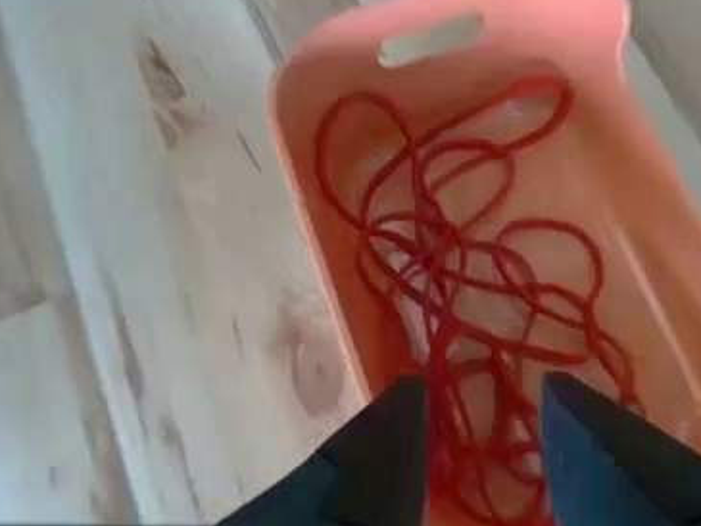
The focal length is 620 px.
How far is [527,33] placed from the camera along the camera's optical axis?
0.617 ft

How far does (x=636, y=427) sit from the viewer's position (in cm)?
7.6

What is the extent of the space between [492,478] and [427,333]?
4.9cm

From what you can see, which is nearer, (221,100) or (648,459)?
(648,459)

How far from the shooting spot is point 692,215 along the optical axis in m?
0.160

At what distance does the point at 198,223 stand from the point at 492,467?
128mm

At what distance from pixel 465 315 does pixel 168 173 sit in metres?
0.118

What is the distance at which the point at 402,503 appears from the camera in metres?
0.070

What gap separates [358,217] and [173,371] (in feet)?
0.254

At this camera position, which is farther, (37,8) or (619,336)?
(37,8)

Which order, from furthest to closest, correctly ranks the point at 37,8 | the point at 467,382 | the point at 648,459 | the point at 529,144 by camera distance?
the point at 37,8
the point at 529,144
the point at 467,382
the point at 648,459

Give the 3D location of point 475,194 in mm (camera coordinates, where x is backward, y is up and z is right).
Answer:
(-210, 23, 43)

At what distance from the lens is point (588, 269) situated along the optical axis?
19.5 cm

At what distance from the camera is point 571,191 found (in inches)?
8.07

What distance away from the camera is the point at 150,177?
234 mm

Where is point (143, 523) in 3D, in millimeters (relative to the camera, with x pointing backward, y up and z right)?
(-199, -81, -64)

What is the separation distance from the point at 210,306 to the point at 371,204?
63 millimetres

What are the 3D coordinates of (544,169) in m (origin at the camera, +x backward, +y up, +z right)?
(-0.209, 0.032, 0.067)

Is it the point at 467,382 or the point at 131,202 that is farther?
the point at 131,202

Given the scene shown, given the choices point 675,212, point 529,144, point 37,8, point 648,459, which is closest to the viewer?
point 648,459

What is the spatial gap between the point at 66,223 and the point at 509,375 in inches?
6.37

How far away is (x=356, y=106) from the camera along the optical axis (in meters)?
0.197

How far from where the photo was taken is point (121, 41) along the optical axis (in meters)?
0.257
